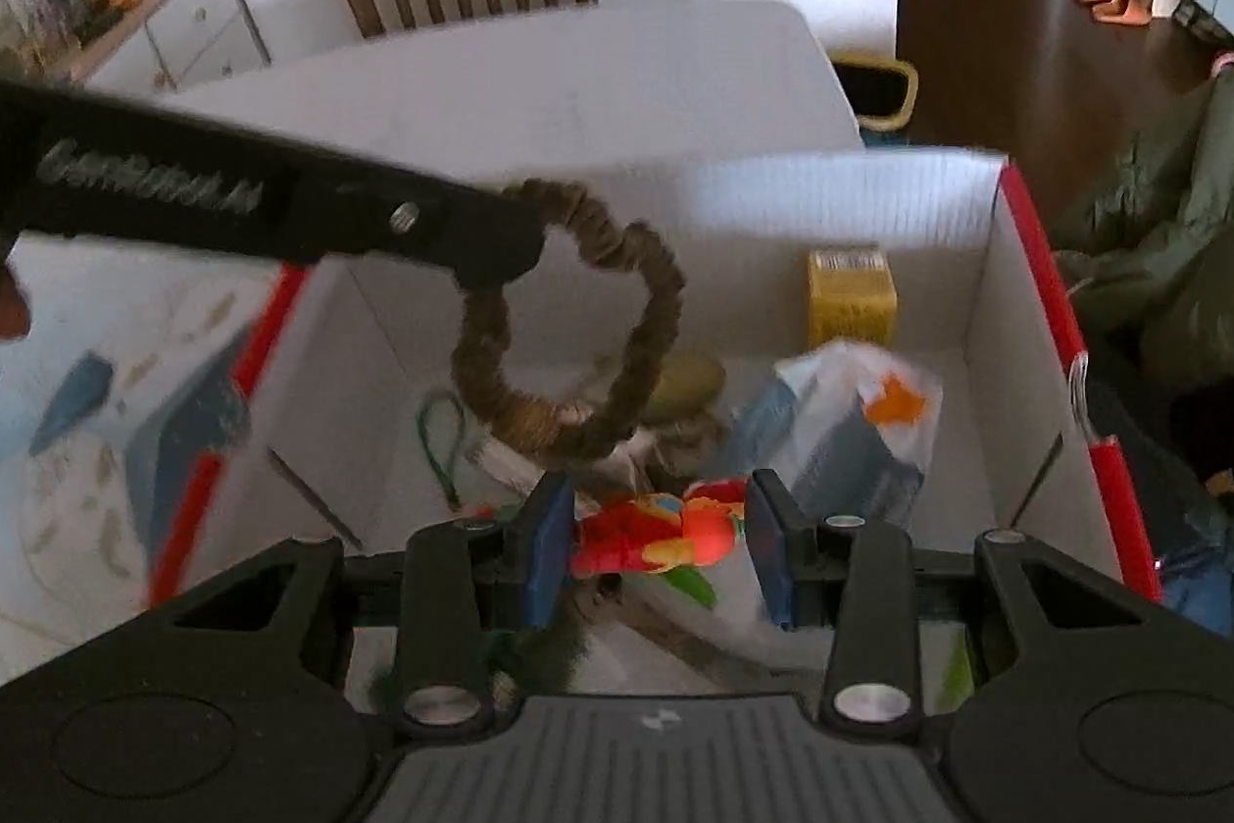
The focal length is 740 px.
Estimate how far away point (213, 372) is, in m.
0.38
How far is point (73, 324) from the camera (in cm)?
44.4
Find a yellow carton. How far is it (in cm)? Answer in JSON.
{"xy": [853, 299], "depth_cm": 25.6}
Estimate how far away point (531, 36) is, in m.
0.59
